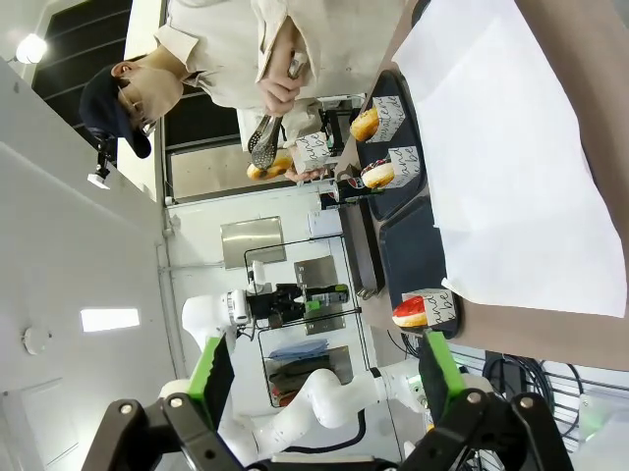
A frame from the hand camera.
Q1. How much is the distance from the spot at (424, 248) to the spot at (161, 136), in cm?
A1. 369.9cm.

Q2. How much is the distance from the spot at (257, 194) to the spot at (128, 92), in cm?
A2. 315.8cm.

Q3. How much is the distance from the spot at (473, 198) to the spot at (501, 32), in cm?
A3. 21.4cm.

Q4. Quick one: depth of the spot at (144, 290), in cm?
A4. 283.3cm.

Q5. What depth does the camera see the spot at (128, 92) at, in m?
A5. 0.645m.

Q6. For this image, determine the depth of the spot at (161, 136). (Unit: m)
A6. 3.599m.

